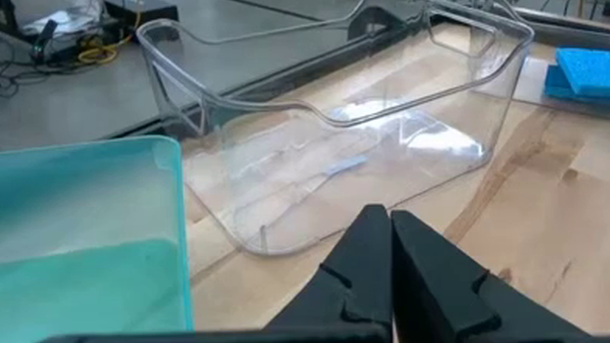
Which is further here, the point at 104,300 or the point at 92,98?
the point at 92,98

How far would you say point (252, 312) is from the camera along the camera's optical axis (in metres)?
0.287

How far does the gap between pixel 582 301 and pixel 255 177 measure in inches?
8.71

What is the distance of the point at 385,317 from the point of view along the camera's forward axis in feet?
0.207

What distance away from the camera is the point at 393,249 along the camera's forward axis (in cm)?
8.5

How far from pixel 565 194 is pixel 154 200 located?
30.0 centimetres

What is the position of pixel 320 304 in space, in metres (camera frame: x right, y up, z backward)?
(0.002, -0.017, -0.065)

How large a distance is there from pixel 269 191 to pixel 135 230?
0.092 m

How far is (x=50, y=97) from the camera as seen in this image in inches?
88.92

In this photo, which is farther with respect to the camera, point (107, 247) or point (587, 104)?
point (587, 104)

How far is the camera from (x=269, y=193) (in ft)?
1.210

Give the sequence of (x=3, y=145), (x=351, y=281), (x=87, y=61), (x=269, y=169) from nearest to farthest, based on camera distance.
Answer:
(x=351, y=281) → (x=269, y=169) → (x=3, y=145) → (x=87, y=61)

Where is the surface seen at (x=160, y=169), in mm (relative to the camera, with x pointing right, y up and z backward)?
(-87, 1, -314)

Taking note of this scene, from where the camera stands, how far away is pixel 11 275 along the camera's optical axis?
31.2 centimetres

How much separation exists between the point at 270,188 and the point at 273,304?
101mm

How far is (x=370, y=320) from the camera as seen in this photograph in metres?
0.062

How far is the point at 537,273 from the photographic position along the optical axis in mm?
305

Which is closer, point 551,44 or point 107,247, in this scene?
point 107,247

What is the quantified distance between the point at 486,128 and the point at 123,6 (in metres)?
2.832

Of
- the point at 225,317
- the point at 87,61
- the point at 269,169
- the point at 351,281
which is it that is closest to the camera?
the point at 351,281

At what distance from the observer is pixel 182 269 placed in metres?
0.294

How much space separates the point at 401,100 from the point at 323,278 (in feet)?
1.529

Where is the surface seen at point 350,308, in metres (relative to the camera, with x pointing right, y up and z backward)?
(0.006, -0.017, -0.065)
